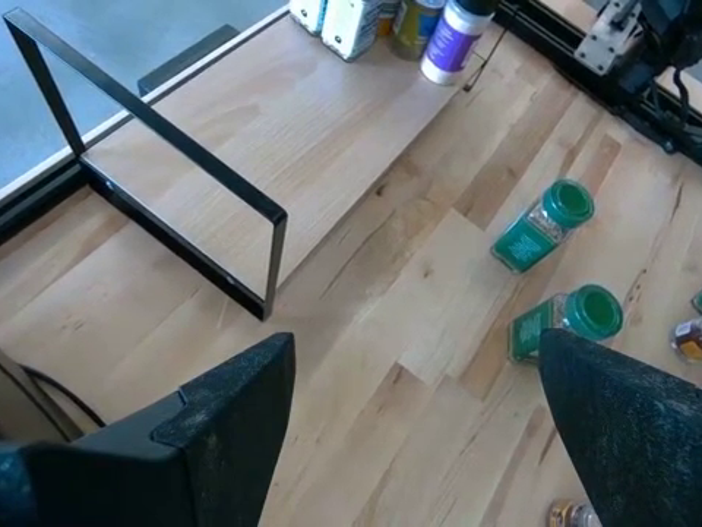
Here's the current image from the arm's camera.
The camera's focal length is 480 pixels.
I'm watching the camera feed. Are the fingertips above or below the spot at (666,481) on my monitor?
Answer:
Above.
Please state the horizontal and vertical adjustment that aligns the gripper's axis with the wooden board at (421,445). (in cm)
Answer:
3.4cm to the right; 22.4cm down.
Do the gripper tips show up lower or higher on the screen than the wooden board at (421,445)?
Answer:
Higher.
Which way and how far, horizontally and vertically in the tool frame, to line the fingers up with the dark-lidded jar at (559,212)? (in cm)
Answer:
15.5cm to the right; 4.0cm down.
